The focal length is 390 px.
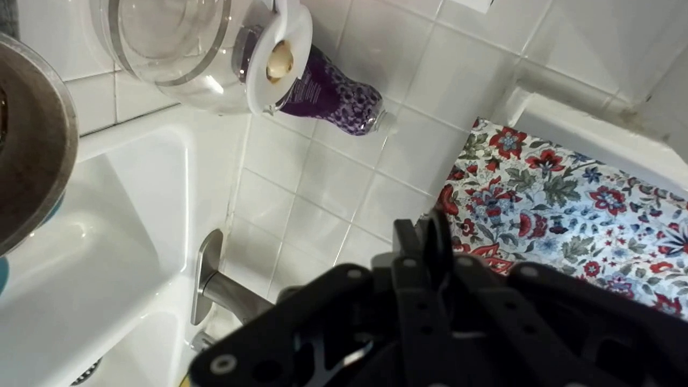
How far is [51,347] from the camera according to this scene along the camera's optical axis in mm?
607

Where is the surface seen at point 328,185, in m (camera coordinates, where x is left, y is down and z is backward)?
(0.030, -0.017, -0.654)

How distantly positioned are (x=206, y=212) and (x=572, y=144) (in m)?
0.56

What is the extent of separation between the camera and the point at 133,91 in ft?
1.32

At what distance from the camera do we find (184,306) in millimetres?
779

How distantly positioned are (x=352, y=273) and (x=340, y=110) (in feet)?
1.33

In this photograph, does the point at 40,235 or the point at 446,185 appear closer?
the point at 446,185

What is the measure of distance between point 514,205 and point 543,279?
0.40 meters

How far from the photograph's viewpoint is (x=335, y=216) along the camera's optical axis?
0.68 metres

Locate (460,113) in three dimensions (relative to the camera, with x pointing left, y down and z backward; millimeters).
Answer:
(-150, -109, -519)

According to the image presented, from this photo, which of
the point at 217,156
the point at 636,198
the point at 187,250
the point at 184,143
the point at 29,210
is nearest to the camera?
the point at 29,210

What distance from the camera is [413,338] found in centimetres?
8.6

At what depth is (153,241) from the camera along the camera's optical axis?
0.70 meters

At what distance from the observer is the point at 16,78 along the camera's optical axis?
262 mm

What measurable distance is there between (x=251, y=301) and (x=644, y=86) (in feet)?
2.29

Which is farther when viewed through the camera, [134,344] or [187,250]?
[134,344]

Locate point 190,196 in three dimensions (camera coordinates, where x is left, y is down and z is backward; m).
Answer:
(0.241, 0.002, -0.608)

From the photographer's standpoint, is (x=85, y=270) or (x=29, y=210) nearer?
(x=29, y=210)

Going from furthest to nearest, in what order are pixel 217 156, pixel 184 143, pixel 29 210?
pixel 217 156
pixel 184 143
pixel 29 210

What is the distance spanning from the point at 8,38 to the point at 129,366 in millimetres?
841

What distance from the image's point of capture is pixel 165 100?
0.45m

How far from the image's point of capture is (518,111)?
45.4 cm

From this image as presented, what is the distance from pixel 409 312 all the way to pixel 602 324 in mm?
51
